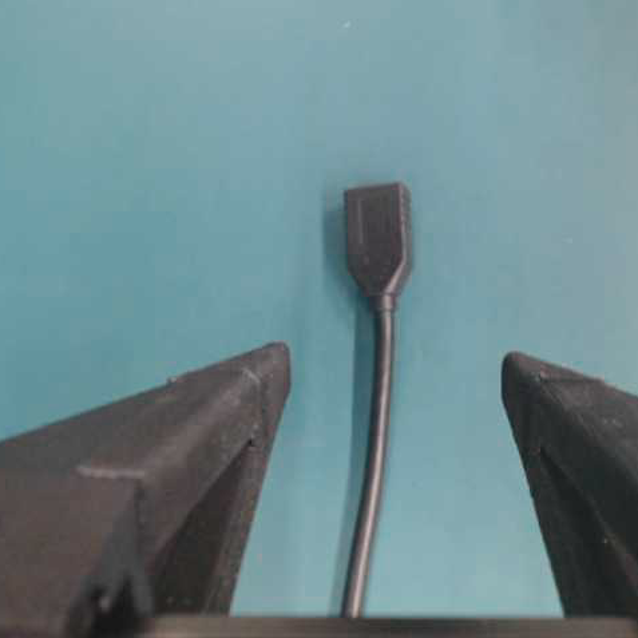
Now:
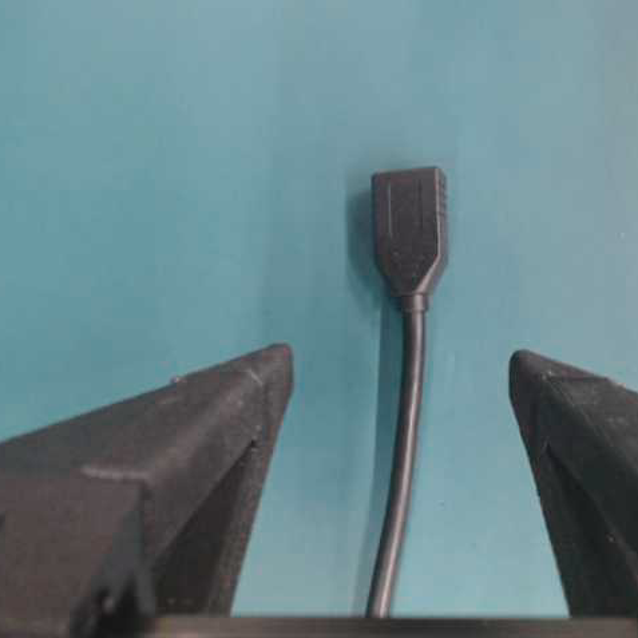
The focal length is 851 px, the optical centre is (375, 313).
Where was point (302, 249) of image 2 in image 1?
[283, 258]
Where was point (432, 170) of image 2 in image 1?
[397, 185]
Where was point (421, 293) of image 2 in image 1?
[390, 294]
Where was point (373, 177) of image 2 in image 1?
[345, 192]
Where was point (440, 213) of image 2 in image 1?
[405, 222]
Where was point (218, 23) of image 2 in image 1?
[203, 56]
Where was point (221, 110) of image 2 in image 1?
[207, 134]
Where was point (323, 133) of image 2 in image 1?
[299, 153]
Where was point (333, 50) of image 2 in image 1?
[307, 78]
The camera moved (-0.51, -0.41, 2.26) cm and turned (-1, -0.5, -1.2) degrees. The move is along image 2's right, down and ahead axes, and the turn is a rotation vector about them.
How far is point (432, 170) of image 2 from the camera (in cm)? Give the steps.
In image 1: (397, 185)
Lens distortion: small
With the camera's turn undone = (397, 185) rotated by (1, 0.5, 1.2) degrees = (407, 170)
Parallax in x = 407 - 432 = -25 px
Pixels from centre = 407 - 375 = 32 px
Depth = (focal length · move right - pixels from centre · move ahead) / parallax = (851 · (-0.51) - 32 · 2.26) / (-25) = (-434.01 - 72.32) / (-25) = -506.33 / (-25) = 20.3 cm
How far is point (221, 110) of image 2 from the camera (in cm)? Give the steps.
In image 1: (207, 134)
Lens distortion: small
With the camera's turn undone = (207, 134) rotated by (1, 0.5, 1.2) degrees = (218, 115)
Parallax in y = 115 - 110 = 5 px, too small to triangulate
Depth by eye ≈ 20.9 cm
